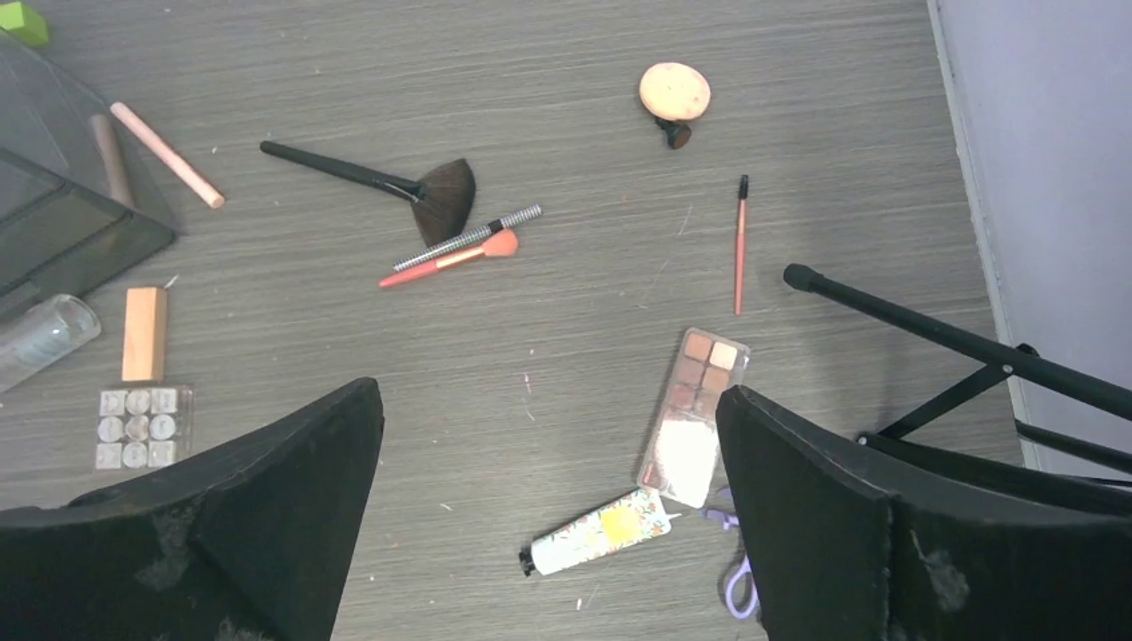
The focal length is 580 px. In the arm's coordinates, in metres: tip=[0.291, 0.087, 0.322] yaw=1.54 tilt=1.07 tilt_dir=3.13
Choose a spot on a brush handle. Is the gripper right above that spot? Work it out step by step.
Brush handle: at (351, 172)
Going straight down, the gripper lands at: (567, 428)
Error right in the picture ~ -0.179 m
Error up in the picture ~ 0.209 m
Picture right, in the arm's axes = (cos(yaw), sin(yaw)) = (cos(1.54), sin(1.54)) = (0.031, 1.000)
Picture up, in the arm's axes = (-sin(yaw), cos(yaw)) = (-1.000, 0.031)
Move = error right * picture right + error up * picture up = -0.179 * (0.031, 1.000) + 0.209 * (-1.000, 0.031) = (-0.215, -0.173) m
New position = tip + move = (0.291, 0.087) + (-0.215, -0.173) = (0.076, -0.086) m
Distance to move = sqrt((-0.215)**2 + (-0.173)**2) = 0.276 m
Lined up (within 0.02 m)? 0.276 >= 0.02, so no
